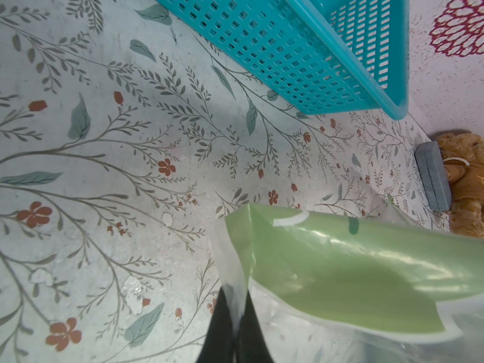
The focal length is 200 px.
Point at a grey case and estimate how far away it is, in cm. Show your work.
Position in the image: (428, 158)
Endpoints: (424, 142), (443, 210)
Apparent size = sqrt((443 - 424)^2 + (210 - 142)^2) = 71 px
Actual size ≈ 16.2 cm
Depth = focal length * actual size / apparent size = 200 * 16.2 / 71 = 45.6 cm
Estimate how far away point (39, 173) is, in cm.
13.6
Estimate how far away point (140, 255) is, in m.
0.162
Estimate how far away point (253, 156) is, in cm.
22.9
